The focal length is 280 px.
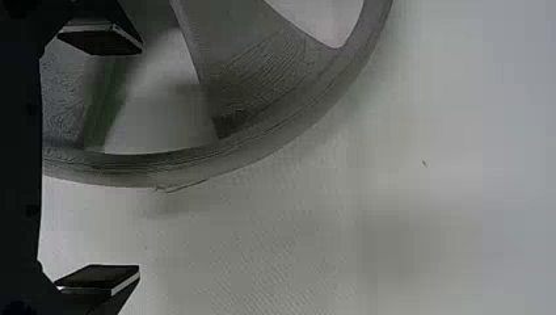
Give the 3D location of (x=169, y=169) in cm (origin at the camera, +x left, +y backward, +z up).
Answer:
(5.3, -13.7, -0.5)

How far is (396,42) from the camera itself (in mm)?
207

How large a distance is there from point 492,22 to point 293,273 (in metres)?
0.239

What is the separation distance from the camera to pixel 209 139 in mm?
181

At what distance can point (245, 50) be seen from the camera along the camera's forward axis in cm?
16.9

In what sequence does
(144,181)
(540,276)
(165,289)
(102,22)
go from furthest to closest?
(540,276), (165,289), (144,181), (102,22)

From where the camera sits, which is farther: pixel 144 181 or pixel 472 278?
pixel 472 278

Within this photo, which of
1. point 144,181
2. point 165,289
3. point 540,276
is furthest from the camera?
point 540,276

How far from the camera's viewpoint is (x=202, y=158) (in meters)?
0.140

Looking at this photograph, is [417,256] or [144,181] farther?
[417,256]

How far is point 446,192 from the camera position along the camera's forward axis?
0.192 metres

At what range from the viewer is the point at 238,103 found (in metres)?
0.168

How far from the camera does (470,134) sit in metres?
0.200

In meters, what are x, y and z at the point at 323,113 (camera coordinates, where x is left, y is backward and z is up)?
(-0.024, -0.156, 0.026)

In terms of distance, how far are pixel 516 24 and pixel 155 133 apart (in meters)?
0.280

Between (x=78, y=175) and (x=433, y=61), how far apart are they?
9.28 inches

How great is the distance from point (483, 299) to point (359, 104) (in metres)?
0.154

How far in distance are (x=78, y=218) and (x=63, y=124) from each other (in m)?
0.057

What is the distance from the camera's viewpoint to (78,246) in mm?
168

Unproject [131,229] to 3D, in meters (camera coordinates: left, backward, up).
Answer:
(0.090, -0.172, -0.042)

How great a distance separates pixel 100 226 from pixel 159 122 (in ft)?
0.238

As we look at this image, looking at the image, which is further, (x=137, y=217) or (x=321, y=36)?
(x=321, y=36)

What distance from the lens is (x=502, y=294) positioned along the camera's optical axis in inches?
7.36
